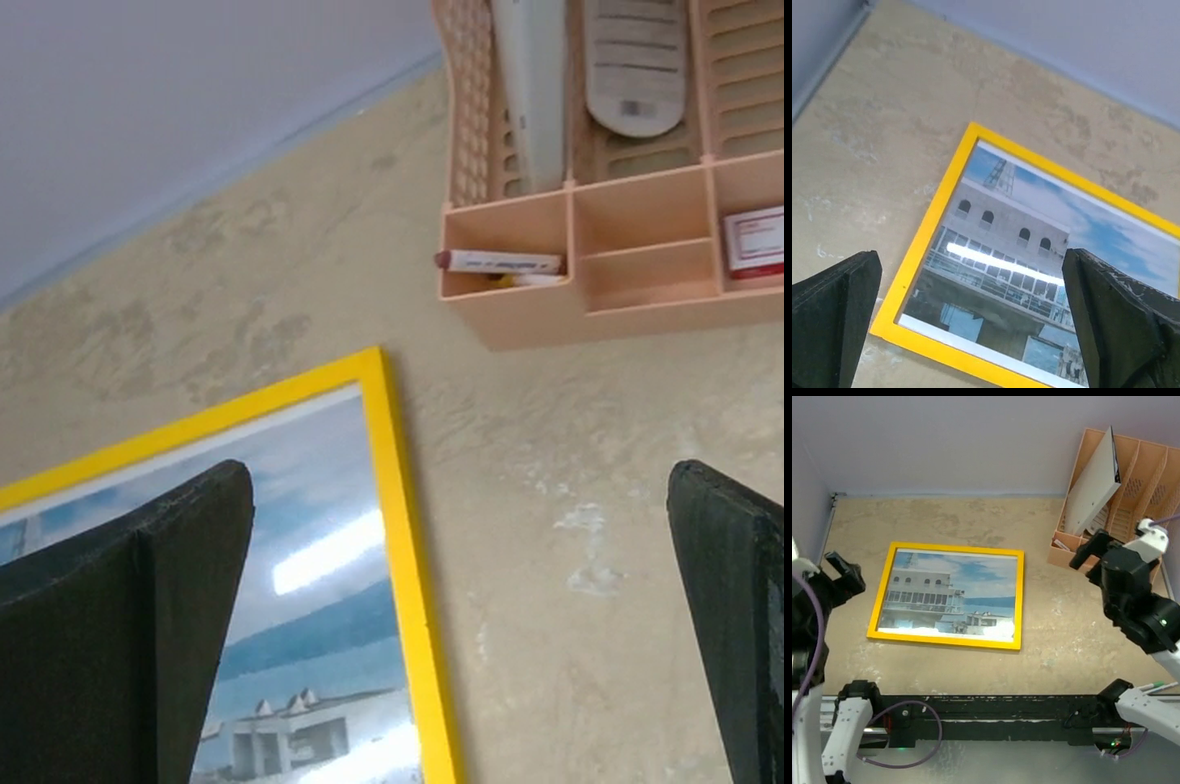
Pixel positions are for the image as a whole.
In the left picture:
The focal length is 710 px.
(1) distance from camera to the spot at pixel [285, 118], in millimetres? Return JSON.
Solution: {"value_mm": 672}
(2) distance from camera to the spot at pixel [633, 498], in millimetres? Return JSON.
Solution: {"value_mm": 430}
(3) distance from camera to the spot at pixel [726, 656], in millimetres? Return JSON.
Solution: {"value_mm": 111}
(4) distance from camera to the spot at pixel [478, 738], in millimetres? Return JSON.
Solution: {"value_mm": 427}
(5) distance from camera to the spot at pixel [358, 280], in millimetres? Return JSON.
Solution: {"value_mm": 585}
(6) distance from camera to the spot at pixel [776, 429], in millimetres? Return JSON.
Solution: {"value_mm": 404}
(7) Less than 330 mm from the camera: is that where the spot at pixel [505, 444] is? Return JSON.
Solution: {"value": false}
